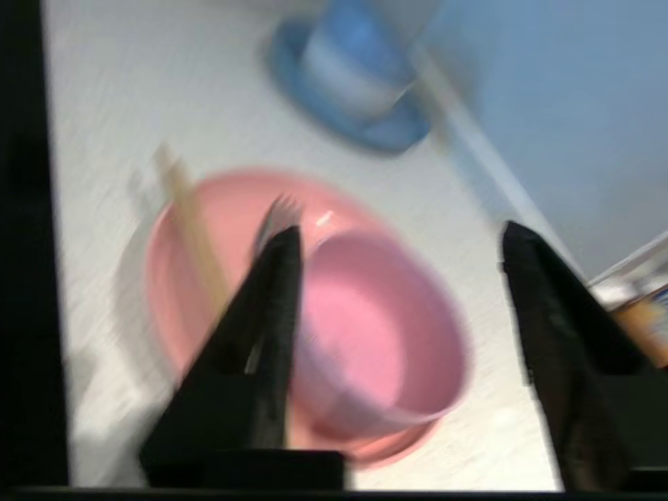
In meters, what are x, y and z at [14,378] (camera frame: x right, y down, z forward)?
(-0.113, 0.046, 0.165)

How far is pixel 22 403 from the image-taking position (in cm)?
16.2

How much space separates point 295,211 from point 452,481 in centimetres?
17.9

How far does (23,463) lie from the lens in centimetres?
15.1

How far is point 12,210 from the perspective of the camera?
20.5 cm

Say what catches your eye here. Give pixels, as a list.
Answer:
- white counter (125,104)

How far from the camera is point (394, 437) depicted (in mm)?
217

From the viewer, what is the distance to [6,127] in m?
0.231

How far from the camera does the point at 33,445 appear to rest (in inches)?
6.10

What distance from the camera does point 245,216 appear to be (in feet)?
0.877

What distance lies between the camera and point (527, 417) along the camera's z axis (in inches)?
10.59

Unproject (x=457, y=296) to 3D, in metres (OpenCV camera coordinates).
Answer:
(0.085, 0.031, 0.307)
